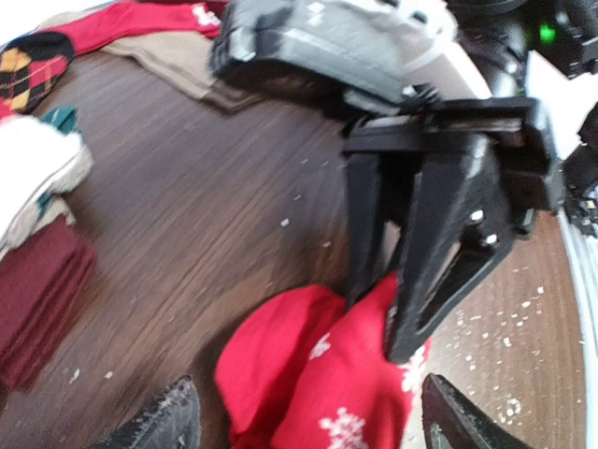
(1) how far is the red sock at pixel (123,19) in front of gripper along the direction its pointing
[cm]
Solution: 24.4cm
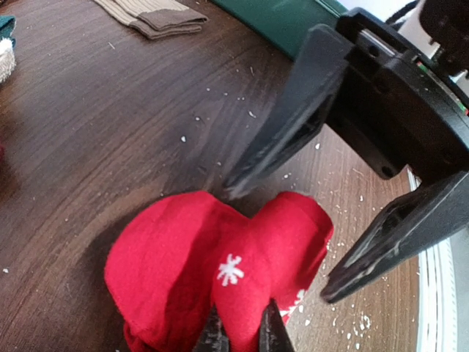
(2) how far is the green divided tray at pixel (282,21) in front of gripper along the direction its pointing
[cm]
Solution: 24.9cm
